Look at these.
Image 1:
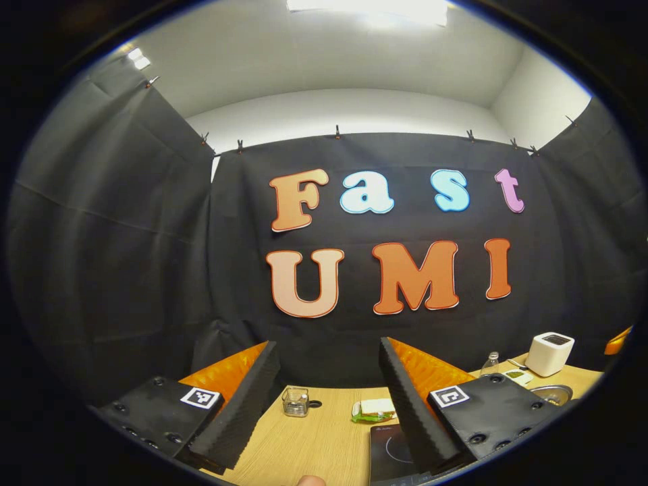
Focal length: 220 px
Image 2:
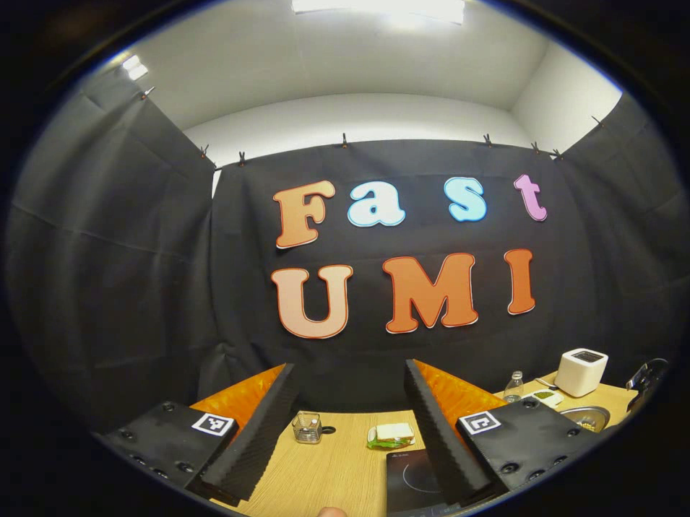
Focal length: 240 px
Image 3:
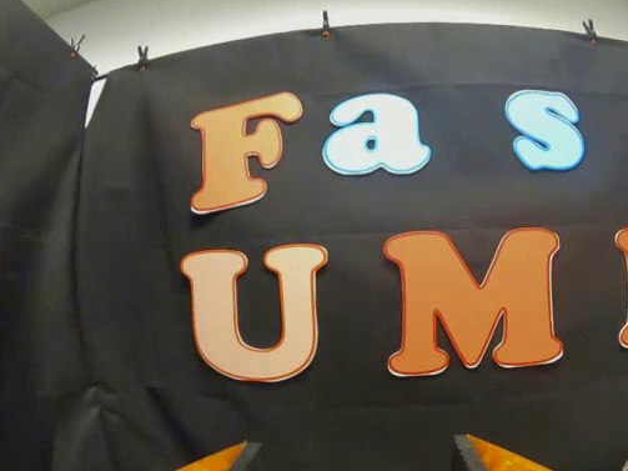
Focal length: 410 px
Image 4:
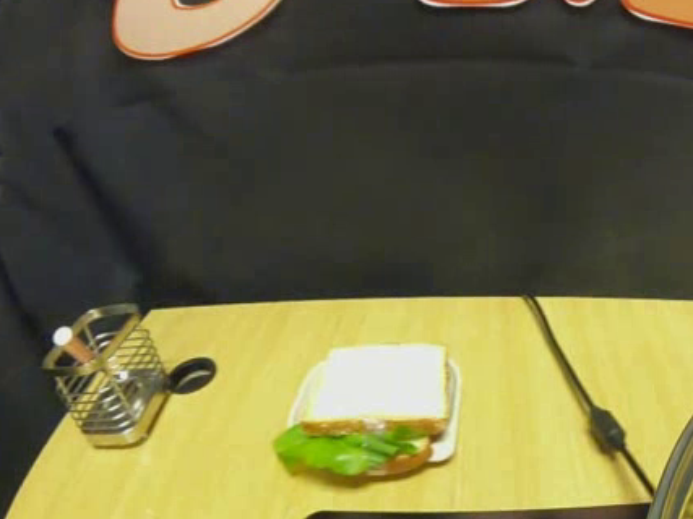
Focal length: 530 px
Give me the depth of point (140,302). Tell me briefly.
The distance from the camera to point (140,302) is 77.0 cm.

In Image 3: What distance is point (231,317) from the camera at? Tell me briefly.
The camera is separated from point (231,317) by 80.4 cm.

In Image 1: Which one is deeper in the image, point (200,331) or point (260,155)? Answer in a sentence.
Of the pair point (260,155) and point (200,331), the one farther out is point (260,155).

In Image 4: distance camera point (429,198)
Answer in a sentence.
Seen from the camera, point (429,198) lies at a depth of 57.6 cm.

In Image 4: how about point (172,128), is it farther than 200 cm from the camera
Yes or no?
No

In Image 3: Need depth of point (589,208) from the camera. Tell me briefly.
The scene depth at point (589,208) is 70.1 cm.

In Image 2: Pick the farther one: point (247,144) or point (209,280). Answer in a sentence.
Comparing how far point (247,144) and point (209,280) are from the camera, the farther is point (247,144).

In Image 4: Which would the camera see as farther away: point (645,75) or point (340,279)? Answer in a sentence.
Between point (340,279) and point (645,75), the one that lies farther from the camera is point (340,279).

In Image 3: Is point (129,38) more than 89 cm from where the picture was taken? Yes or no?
Yes

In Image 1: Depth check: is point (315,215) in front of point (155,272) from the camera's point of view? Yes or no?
No

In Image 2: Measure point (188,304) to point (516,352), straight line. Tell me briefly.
Between point (188,304) and point (516,352), the distance is 128.8 cm.

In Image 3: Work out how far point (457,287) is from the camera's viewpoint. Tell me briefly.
The camera is separated from point (457,287) by 71.3 cm.

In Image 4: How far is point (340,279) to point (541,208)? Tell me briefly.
The distance separating point (340,279) and point (541,208) is roughly 26.0 cm.

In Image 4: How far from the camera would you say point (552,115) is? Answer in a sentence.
Relative to the camera, point (552,115) sits at a depth of 50.0 cm.

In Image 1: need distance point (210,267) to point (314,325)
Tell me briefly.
As the crow flies, point (210,267) to point (314,325) is 53.6 cm.

